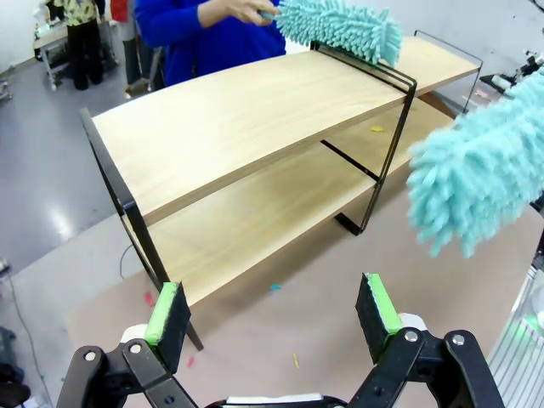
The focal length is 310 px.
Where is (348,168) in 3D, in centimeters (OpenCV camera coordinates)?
(14.2, -7.4, 56.1)

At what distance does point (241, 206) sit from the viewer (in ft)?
1.599

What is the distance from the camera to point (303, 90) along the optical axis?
38.1 cm

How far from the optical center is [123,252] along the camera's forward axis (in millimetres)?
1559

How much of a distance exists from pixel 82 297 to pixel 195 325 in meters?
1.232

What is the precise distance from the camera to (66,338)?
3.921 ft

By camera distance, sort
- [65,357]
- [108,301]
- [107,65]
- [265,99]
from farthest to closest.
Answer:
[107,65]
[65,357]
[108,301]
[265,99]

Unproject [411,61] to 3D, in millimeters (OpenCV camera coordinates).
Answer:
(272, -286, 510)

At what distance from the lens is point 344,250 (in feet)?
2.059

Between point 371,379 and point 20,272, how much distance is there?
2.085 m

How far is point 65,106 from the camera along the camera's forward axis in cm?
270.2

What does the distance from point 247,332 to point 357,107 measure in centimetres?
39.8

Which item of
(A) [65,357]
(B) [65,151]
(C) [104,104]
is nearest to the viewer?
(A) [65,357]

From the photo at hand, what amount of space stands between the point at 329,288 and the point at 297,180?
21.4 cm

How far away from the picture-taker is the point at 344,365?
1.532ft

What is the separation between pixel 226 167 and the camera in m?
0.273

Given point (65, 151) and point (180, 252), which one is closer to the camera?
point (180, 252)

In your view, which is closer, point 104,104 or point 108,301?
point 108,301

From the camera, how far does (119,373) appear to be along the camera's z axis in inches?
3.28

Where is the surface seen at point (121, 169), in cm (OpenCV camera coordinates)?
(-14.3, -3.7, 26.7)

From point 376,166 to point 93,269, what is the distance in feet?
5.079

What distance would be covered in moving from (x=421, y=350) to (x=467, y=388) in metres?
0.022

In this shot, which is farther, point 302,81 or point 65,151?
point 65,151
